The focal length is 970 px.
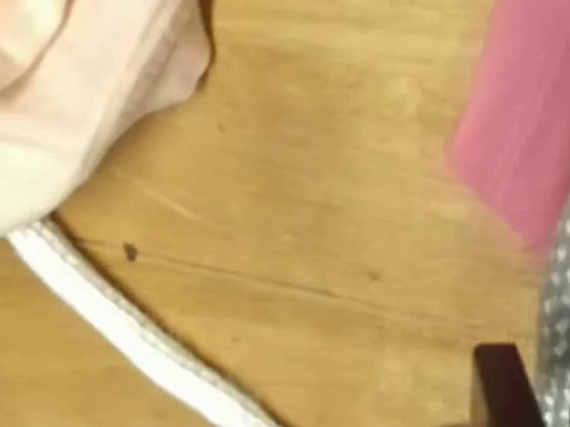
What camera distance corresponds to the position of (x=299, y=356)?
0.291 m

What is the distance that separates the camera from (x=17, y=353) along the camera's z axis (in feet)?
1.134

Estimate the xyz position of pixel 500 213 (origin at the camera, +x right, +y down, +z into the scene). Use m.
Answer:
(0.054, 0.000, 0.240)

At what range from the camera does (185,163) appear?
0.275 metres

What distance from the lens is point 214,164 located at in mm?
270

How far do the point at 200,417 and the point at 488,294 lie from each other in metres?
0.117

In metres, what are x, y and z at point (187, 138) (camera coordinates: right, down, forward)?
(-0.026, -0.020, 0.270)

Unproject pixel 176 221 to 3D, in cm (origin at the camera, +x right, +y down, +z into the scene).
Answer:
(-3.1, 0.3, 28.6)

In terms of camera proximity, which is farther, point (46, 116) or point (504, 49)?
point (46, 116)

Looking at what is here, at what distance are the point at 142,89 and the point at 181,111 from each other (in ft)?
0.091

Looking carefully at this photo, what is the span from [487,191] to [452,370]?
0.059 m

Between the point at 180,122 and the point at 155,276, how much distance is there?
5.6 cm

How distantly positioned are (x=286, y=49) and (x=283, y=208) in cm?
4.6

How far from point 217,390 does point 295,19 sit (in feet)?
0.410

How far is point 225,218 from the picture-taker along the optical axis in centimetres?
27.8

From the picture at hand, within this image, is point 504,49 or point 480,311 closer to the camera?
point 504,49

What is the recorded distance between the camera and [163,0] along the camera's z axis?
0.229m

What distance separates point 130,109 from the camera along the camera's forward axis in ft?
0.798

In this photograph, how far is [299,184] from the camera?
0.262 meters

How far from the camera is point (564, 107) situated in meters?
0.216
